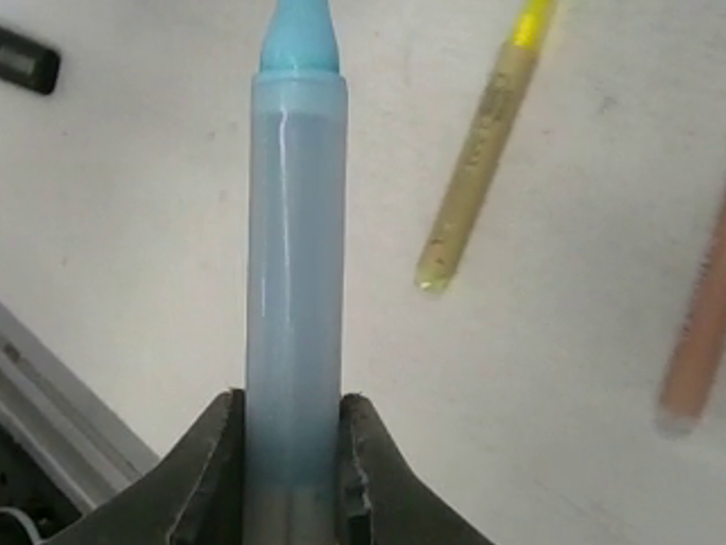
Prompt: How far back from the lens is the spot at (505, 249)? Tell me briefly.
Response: It's 28.1 cm away.

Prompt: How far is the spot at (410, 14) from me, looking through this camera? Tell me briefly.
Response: Estimated at 30.8 cm.

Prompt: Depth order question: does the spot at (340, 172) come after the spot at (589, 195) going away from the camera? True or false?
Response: false

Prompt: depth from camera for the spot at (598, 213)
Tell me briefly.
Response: The camera is 26.2 cm from the spot at (598, 213).

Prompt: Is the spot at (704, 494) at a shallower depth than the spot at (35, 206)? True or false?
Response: true

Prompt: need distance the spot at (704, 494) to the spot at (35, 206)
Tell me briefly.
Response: roughly 35.6 cm

